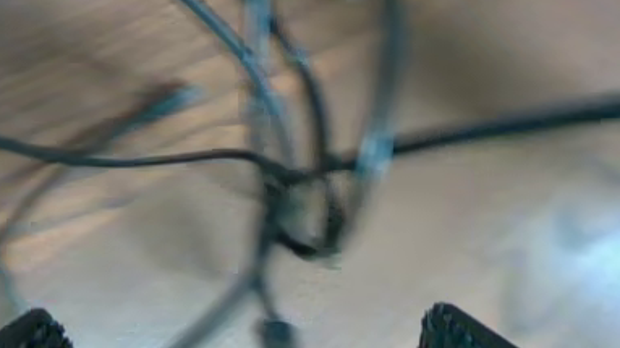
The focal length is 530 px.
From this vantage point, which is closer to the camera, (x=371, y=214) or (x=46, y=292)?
(x=46, y=292)

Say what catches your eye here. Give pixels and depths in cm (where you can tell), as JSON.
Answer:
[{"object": "loose plug", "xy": [277, 342], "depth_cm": 29.8}, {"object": "cords", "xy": [271, 167]}]

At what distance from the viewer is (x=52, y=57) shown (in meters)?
0.263

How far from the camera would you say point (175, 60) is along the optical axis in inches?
11.73

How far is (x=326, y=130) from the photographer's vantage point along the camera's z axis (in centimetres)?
34.1

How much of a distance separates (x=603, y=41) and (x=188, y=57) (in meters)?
0.398

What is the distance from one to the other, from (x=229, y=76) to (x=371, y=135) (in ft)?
0.344

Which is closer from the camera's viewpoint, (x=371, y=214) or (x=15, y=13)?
(x=15, y=13)

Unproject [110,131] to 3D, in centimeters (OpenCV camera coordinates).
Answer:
(-10.8, -2.3, 27.2)

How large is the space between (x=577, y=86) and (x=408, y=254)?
24.0cm

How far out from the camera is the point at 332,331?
0.316m

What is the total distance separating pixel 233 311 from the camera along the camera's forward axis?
28.8 cm

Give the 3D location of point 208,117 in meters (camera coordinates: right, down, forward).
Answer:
(-0.060, -0.033, 0.301)

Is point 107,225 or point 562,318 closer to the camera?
point 107,225

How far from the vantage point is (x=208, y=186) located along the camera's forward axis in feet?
0.964

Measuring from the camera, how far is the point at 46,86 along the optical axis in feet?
0.849

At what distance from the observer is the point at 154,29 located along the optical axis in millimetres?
295

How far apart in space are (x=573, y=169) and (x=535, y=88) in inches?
2.84
